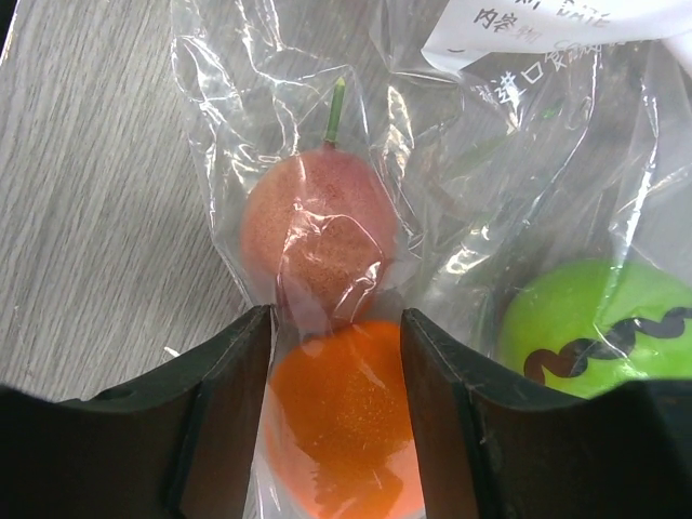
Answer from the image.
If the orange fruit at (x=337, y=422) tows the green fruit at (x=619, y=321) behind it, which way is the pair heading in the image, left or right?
Left.
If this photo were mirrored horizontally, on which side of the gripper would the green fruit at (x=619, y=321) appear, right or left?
Left.
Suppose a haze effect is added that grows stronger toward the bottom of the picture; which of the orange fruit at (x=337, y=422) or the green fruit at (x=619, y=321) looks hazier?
The orange fruit.
